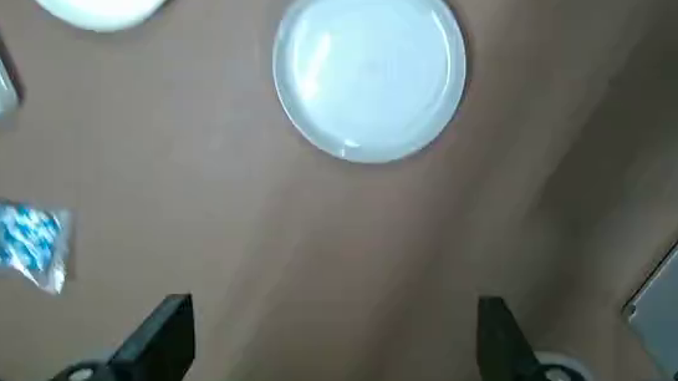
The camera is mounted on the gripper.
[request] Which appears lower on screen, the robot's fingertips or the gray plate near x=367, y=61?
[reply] the robot's fingertips
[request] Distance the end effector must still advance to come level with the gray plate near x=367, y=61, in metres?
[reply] approx. 0.331 metres
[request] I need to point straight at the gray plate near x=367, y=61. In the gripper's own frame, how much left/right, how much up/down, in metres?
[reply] right 0.006 metres; up 0.092 metres
